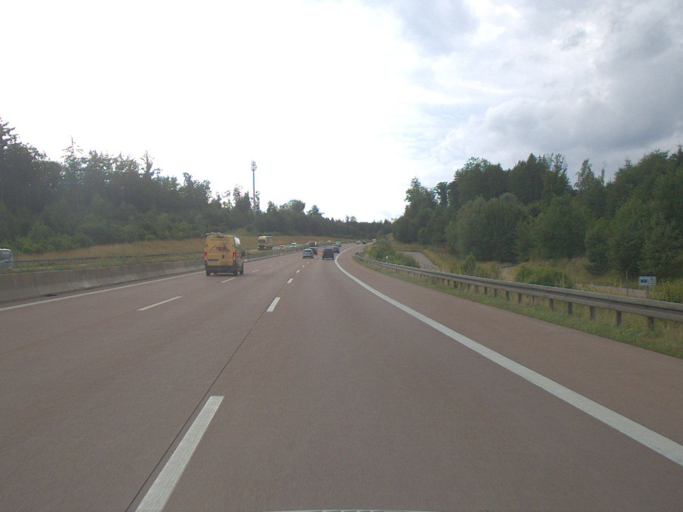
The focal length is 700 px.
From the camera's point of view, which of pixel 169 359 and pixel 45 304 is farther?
pixel 45 304

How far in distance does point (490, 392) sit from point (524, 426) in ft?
4.95

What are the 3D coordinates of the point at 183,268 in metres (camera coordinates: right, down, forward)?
(-11.52, 0.87, 50.59)

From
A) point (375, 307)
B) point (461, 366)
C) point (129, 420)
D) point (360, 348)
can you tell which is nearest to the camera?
point (129, 420)

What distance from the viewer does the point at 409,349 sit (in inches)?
451

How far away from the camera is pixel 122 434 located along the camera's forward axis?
5.93 m

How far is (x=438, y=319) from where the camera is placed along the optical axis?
55.7 ft

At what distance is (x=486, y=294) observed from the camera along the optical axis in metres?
24.8

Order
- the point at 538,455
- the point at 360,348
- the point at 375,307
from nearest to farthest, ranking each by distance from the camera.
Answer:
the point at 538,455 → the point at 360,348 → the point at 375,307

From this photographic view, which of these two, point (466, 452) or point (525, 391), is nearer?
point (466, 452)

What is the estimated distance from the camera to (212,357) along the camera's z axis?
10.4 metres

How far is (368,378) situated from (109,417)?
11.1 feet

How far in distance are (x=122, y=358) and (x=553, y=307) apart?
11782 mm

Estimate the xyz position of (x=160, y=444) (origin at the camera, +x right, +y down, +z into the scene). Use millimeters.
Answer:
(-1466, 1460, 5643)

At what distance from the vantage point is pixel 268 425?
628cm

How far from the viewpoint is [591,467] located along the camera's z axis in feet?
17.0

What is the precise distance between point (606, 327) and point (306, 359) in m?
7.11

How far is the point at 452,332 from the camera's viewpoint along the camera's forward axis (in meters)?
14.0

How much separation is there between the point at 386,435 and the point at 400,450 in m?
0.42

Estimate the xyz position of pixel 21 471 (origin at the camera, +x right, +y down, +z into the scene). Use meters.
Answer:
(-2.26, 1.45, 4.89)

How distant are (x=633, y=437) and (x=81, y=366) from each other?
6922 mm

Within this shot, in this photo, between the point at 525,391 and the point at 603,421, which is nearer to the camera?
the point at 603,421

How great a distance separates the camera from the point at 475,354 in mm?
10941
